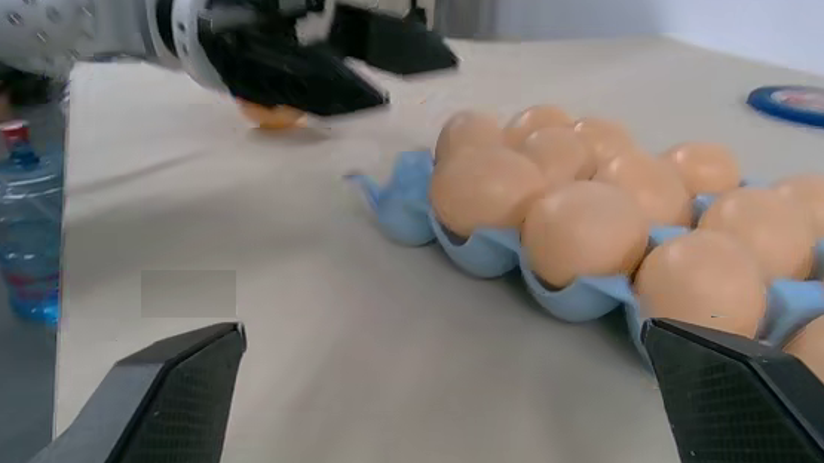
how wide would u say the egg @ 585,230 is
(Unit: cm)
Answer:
Roughly 4.8 cm.
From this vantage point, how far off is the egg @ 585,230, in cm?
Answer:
Roughly 21.1 cm.
